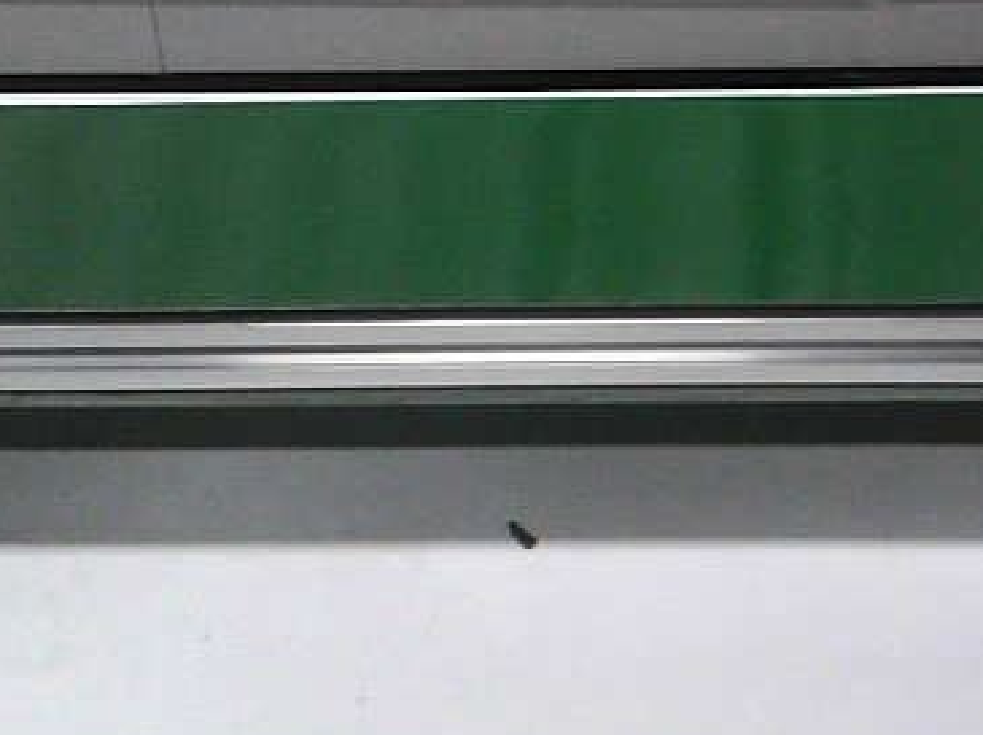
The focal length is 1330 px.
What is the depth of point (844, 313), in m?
0.340
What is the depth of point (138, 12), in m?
0.694
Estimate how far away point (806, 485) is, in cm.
38.1
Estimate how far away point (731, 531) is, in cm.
36.5
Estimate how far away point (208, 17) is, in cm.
69.0
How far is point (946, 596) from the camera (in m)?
0.339
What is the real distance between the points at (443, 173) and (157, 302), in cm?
10.1
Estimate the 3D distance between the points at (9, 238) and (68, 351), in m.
0.051
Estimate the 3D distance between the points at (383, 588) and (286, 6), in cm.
41.5
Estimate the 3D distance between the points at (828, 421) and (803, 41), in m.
0.316
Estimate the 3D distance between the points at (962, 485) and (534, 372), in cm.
12.8
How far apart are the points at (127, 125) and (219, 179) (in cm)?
6.3
